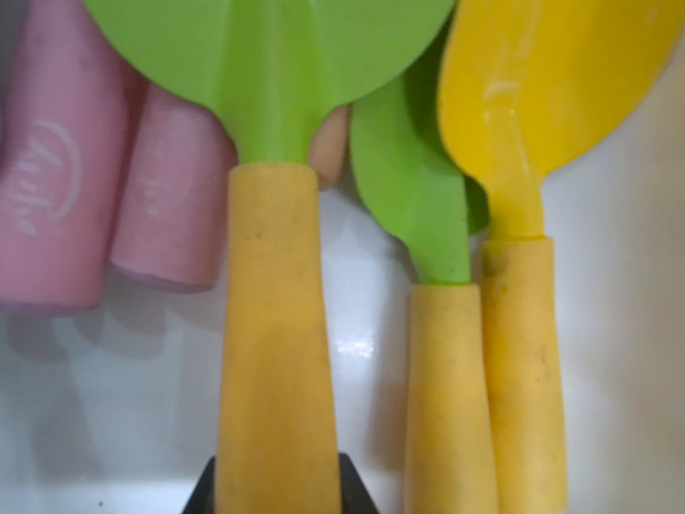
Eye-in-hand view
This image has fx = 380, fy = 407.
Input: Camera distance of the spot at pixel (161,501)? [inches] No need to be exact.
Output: 4 in
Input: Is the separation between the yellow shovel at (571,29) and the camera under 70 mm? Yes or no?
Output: no
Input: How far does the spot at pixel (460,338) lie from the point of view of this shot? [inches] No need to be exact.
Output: 4 in
